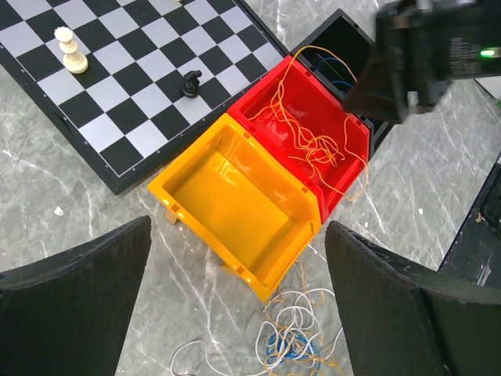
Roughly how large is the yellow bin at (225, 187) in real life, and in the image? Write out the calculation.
Real size ≈ 17.5 cm
Opposite edges: (186, 150), (297, 256)
Size in pixels = √((297 − 186)² + (256 − 150)²) = 153 px
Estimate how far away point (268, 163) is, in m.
0.339
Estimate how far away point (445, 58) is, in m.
0.238
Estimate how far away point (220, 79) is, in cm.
40.9
